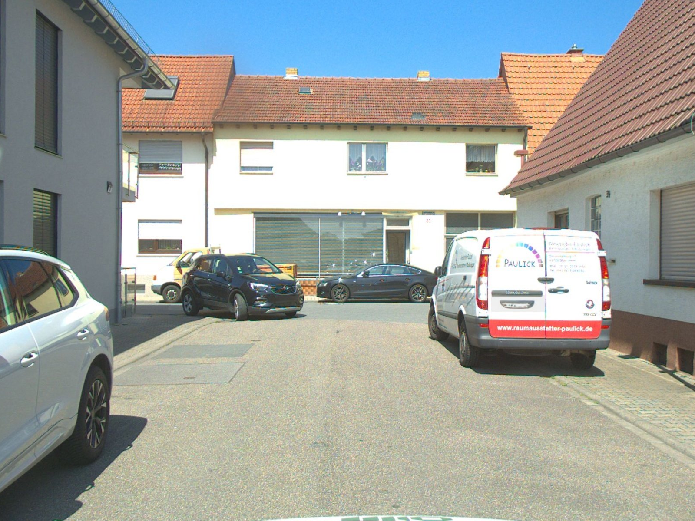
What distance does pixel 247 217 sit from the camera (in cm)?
2790

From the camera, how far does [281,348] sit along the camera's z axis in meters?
11.8

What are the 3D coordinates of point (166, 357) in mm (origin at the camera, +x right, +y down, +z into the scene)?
(-2839, 1443, 11063)

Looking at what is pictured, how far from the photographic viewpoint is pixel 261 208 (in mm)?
27814

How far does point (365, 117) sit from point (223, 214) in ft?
22.3

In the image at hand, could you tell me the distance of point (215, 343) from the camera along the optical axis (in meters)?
12.8

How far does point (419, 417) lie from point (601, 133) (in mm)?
8459

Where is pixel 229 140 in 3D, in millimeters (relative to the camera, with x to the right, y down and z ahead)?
(-4680, -4516, 27759)

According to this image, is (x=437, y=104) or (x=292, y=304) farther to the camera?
(x=437, y=104)

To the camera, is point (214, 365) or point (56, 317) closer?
point (56, 317)

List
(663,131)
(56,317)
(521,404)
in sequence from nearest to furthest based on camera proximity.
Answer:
(56,317), (521,404), (663,131)

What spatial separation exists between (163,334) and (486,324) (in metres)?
7.39

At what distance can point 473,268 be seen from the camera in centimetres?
964

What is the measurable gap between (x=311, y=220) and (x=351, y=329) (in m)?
13.8

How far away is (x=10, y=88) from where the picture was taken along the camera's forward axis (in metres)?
10.7

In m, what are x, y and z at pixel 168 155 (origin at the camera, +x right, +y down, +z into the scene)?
(-7.12, -3.97, 27.98)

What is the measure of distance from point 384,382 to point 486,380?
1.30 meters

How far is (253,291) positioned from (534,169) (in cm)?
757

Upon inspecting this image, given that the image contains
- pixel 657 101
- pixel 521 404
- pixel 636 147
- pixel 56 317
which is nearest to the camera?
pixel 56 317

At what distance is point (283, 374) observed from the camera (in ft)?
30.2

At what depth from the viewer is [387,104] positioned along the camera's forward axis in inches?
1165

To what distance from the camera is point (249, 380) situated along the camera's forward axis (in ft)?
29.0

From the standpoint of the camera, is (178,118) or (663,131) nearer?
(663,131)
